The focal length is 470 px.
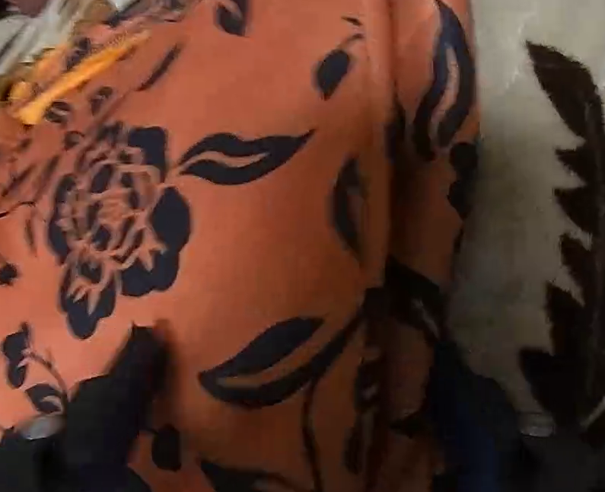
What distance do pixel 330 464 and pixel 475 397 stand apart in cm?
3.2

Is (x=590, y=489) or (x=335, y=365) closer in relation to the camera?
(x=590, y=489)

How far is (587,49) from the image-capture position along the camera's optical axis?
3.97 inches

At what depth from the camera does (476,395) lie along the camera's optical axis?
0.284ft

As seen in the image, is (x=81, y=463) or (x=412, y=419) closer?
(x=81, y=463)

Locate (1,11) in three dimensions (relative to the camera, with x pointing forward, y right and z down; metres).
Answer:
(0.436, -0.369, -0.282)

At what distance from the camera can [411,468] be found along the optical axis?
97 mm

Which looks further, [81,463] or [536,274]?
[536,274]

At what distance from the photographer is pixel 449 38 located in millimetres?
101

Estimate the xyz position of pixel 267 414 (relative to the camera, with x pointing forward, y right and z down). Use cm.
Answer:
(9.2, -0.7, 3.5)

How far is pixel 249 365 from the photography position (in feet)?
0.309

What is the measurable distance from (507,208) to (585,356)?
42 millimetres

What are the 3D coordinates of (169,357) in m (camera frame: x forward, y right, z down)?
(0.103, -0.030, 0.026)

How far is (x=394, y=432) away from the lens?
0.327 feet

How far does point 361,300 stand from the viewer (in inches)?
3.65

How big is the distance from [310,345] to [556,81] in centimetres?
9.2

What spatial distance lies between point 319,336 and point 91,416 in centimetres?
4.7

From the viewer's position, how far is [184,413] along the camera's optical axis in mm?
100

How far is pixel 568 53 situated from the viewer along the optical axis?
0.343ft

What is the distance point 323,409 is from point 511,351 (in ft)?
0.155

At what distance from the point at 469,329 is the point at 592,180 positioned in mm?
47
